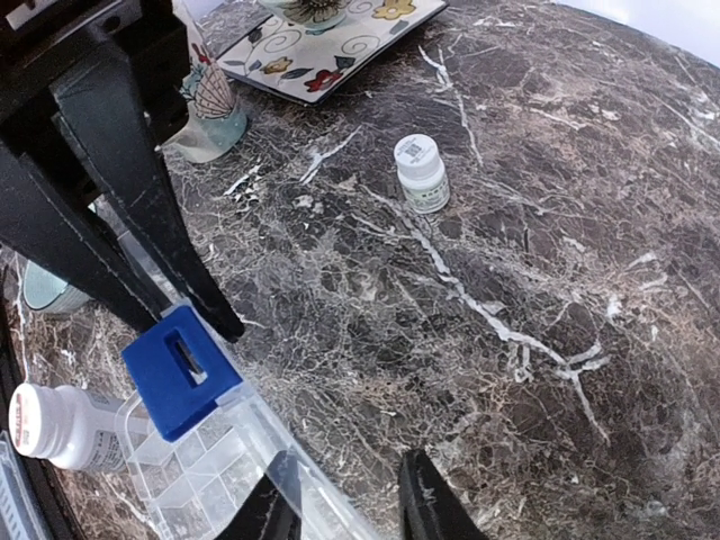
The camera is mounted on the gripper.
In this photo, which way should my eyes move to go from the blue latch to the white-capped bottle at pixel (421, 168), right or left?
right

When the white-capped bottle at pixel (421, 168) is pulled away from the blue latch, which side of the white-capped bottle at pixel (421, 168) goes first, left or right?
right

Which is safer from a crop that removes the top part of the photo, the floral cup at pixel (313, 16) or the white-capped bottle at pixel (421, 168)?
the white-capped bottle

